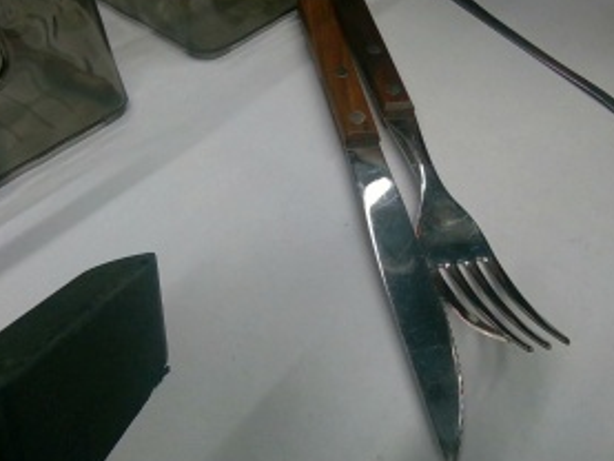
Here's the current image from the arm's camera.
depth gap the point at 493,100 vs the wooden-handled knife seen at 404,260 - 5.5 centimeters.
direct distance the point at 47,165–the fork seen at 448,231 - 13.9 centimeters.
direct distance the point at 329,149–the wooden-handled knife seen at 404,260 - 5.7 centimeters.
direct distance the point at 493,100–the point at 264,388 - 15.2 centimeters.
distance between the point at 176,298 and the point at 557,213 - 13.1 centimeters.
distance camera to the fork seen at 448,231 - 15.4 centimeters.
